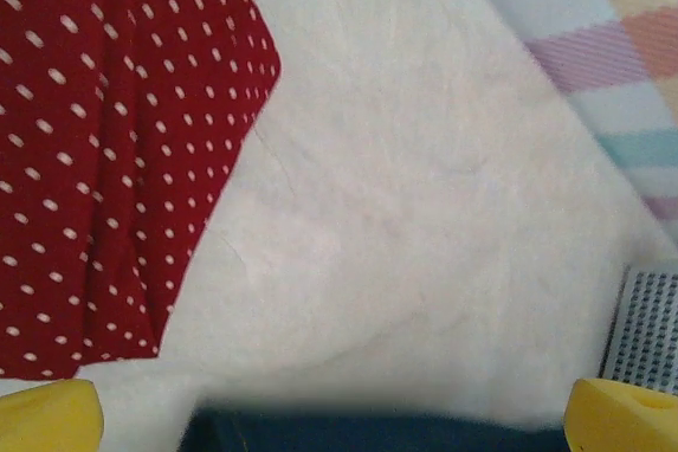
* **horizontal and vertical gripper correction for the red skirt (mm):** 79 to the left and 52 up
